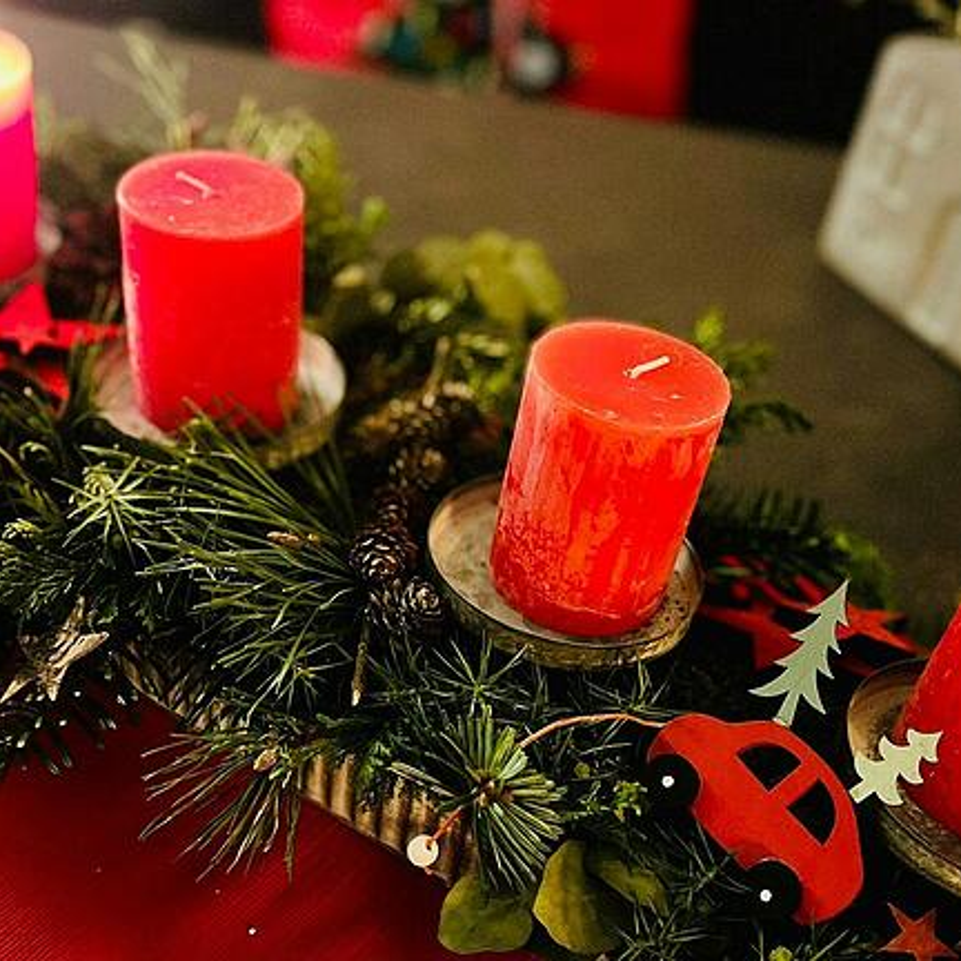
<question>Quick question, how long is the white wooden tree cutout @ (808, 659)?
[A] 3.8 centimetres
[B] 7.5 centimetres</question>
<answer>[A] 3.8 centimetres</answer>
<question>What does the red wooden car ornament @ (764, 810) measure lengthwise?
[A] 9.2 centimetres
[B] 6.1 centimetres</question>
<answer>[B] 6.1 centimetres</answer>
<question>depth of the red wooden car ornament @ (764, 810)
[A] 44.6 centimetres
[B] 78.2 centimetres</question>
<answer>[A] 44.6 centimetres</answer>
